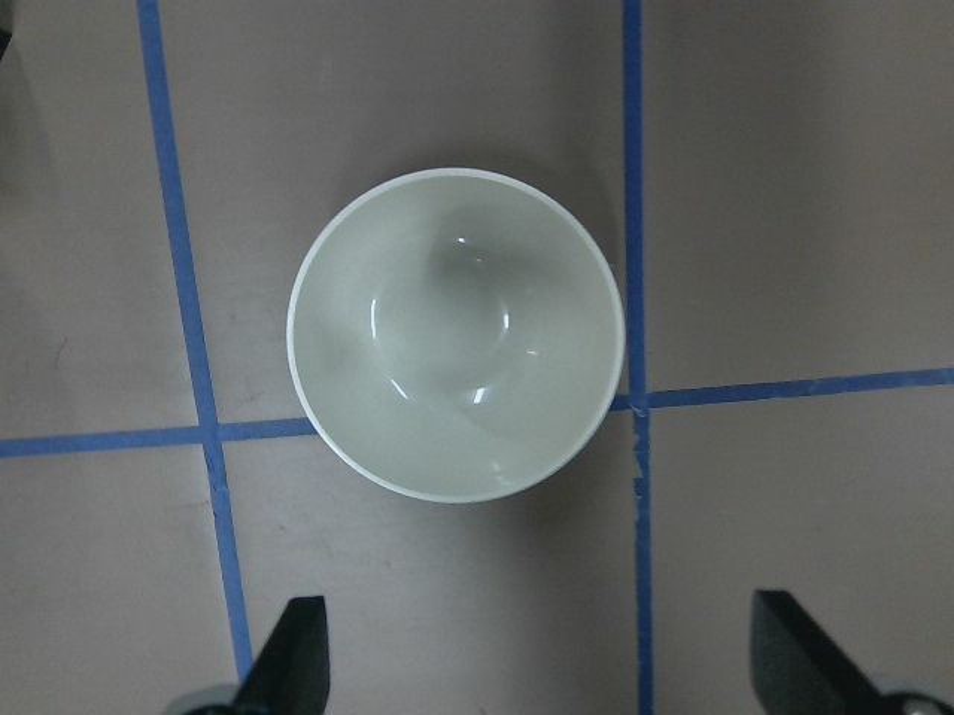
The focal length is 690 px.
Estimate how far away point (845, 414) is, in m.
0.332
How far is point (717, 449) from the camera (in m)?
0.329
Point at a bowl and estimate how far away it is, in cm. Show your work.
Position in the image: (458, 335)
Edge pixels: (288, 335), (623, 335)
Size in pixels = 623 - 288 = 335 px
Real size ≈ 13.7 cm
Distance from the camera = focal length · real size / size in pixels = 690 · 13.7 / 335 = 28.2 cm
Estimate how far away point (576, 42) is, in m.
0.291
